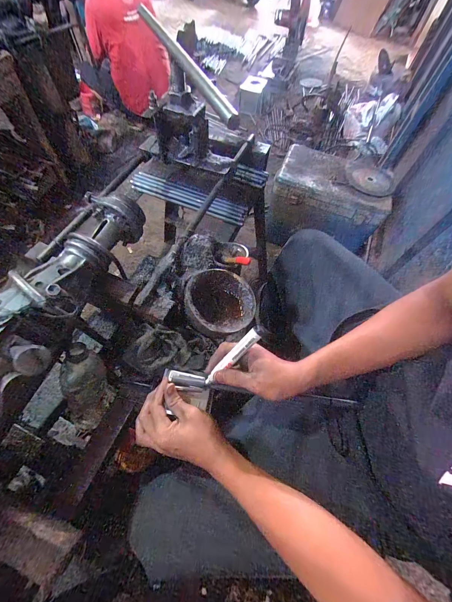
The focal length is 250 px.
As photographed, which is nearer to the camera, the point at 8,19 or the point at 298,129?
the point at 8,19

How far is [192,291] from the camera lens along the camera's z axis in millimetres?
445

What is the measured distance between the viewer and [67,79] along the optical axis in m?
1.44

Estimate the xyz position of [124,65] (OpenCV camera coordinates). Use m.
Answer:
(-0.683, -1.578, 1.684)

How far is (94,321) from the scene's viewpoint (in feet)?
1.32

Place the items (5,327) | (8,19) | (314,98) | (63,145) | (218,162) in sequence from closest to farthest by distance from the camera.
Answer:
1. (5,327)
2. (218,162)
3. (8,19)
4. (63,145)
5. (314,98)

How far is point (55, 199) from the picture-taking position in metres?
1.34

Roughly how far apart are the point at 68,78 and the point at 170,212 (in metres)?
1.24

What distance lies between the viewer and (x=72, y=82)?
146.2 centimetres

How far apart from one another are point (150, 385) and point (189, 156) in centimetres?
48.1

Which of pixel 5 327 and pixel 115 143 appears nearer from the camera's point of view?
pixel 5 327

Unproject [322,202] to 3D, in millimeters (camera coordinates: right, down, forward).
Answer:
(415, -427, 1120)

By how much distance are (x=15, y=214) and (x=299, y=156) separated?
140.4 centimetres

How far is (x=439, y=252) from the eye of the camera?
84.8cm

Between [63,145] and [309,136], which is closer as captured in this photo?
[63,145]

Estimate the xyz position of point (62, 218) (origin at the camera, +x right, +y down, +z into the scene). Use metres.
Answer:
(-0.922, -0.463, 1.399)

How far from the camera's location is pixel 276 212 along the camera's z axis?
1211 millimetres

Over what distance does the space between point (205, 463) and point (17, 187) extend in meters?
1.53

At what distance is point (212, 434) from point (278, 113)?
99.31 inches

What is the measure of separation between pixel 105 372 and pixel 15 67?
5.299ft

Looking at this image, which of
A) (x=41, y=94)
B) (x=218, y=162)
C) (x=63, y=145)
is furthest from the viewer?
(x=63, y=145)

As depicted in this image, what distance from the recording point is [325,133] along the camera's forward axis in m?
1.87

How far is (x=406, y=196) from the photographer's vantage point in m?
1.11
